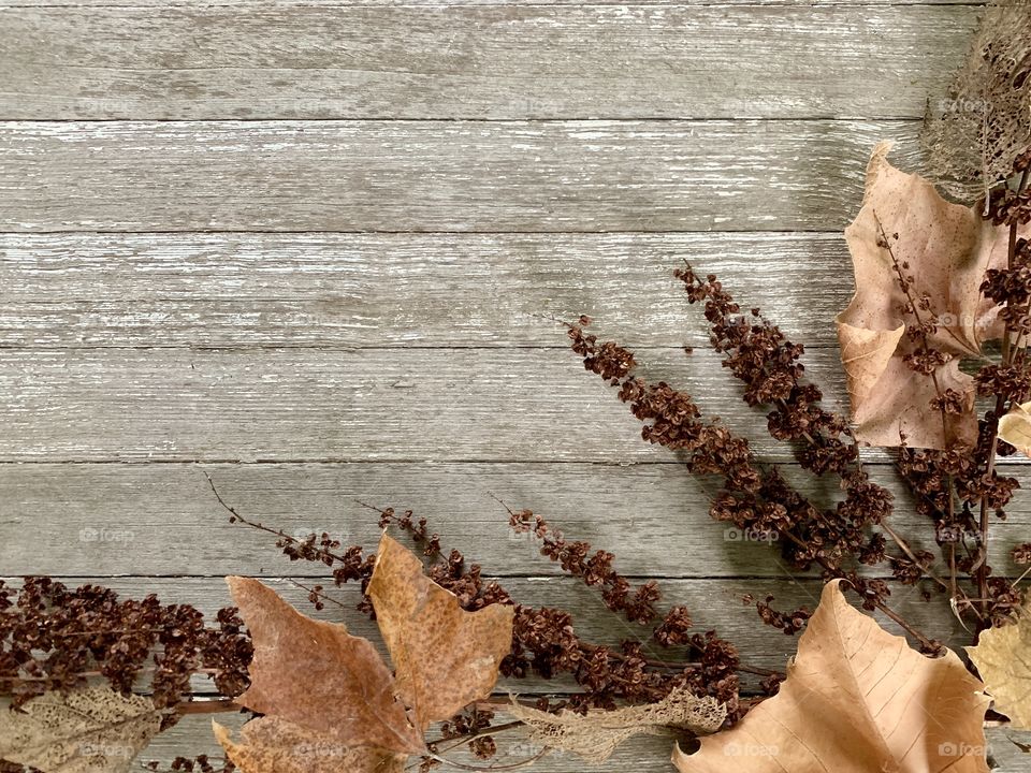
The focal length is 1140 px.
Question: What's the distance to the dried plant sprig located at [739, 478] from the camera position?
Answer: Around 22.0 inches

Question: Using depth, how far is the dried plant stem located at [916, 318] from the dried plant sprig located at [739, 478]?
Answer: Around 4.6 inches

Question: What is the depth value of the dried plant stem located at [916, 318]?
Answer: Around 21.9 inches

Question: Where along the depth axis is the spot at [811, 228], counting from the camera?
Answer: Around 23.4 inches

Question: Need depth of the spot at [47, 110] from the camera.
Answer: Around 23.6 inches

Question: If I'm looking through this camera, how far away is the spot at [124, 79]?
Answer: Around 23.5 inches

Question: Range to the spot at [35, 508]?
Answer: Around 23.7 inches

